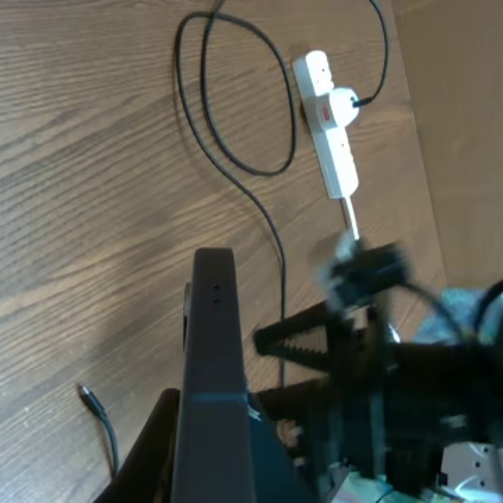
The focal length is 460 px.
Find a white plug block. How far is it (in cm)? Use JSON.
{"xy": [331, 112], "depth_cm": 59.9}
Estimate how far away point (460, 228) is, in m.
0.961
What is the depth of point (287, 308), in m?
0.595
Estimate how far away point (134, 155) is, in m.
0.430
